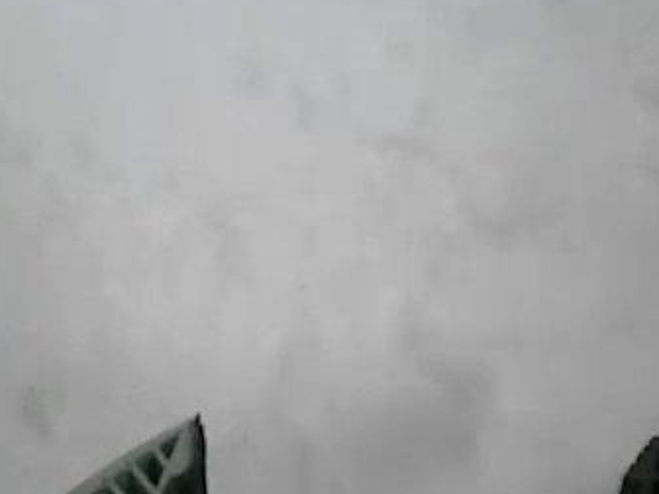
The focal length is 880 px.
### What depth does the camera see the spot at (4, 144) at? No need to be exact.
8 in.

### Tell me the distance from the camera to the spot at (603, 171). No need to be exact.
7 in.

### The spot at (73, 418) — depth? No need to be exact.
7 in.

